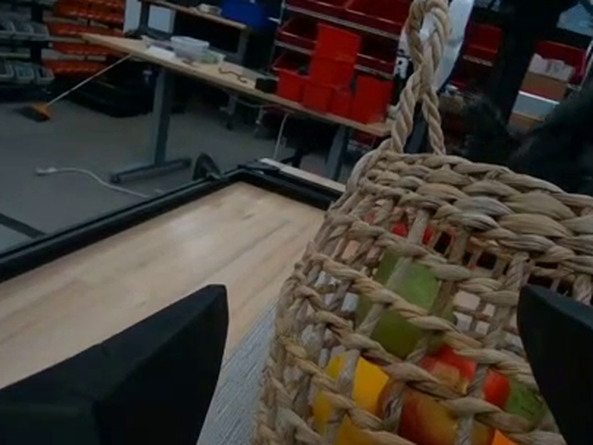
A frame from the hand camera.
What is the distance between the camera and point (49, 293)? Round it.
0.45 m
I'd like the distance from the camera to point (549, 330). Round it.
0.09 m
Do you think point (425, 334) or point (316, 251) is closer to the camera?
point (425, 334)
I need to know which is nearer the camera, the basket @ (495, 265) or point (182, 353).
point (182, 353)
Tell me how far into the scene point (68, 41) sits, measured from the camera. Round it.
4.29 m
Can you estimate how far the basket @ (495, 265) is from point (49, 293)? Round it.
0.41 m
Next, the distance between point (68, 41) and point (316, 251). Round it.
4.77 m
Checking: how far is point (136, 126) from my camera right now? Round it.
4.26 m
